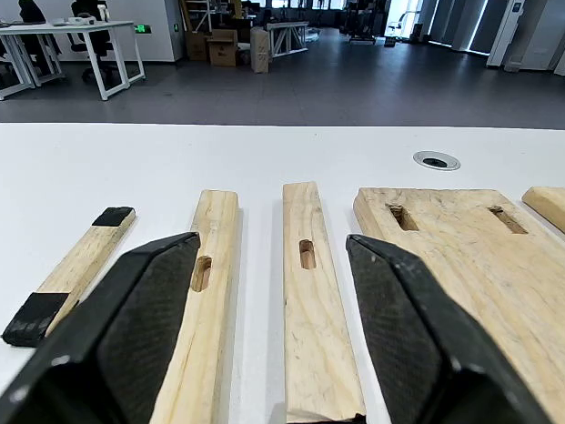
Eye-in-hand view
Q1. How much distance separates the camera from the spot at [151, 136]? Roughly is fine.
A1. approximately 43 centimetres

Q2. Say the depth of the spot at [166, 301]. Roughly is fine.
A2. approximately 7 centimetres

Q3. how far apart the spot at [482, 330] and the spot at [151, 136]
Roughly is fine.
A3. approximately 47 centimetres

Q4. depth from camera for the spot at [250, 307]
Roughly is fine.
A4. approximately 19 centimetres

